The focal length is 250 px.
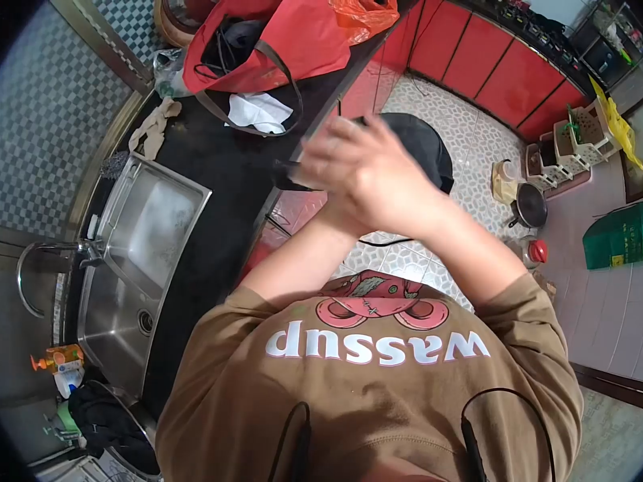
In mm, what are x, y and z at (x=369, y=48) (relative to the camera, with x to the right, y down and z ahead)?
(140, -607, 589)

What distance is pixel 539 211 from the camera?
1.152 meters

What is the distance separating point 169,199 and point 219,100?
0.349 meters

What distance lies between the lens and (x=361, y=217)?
0.239 meters

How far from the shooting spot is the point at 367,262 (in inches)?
52.56

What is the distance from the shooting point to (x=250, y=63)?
361 mm

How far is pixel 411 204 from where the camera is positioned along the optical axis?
215 mm

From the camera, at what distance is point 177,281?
1.673 feet

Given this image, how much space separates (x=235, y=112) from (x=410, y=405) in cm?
68.3

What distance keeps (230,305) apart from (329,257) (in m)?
0.141

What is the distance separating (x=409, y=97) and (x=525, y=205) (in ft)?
3.518

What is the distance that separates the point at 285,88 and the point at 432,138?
47.8 cm

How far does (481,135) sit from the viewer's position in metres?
1.312

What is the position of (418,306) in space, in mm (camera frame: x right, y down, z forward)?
(101, 68, 237)

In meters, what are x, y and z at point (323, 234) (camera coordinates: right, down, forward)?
(0.003, -0.008, 0.299)

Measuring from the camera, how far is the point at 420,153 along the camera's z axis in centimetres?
24.8

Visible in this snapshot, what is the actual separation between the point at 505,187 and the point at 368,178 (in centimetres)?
153.9

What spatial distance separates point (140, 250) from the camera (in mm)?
638
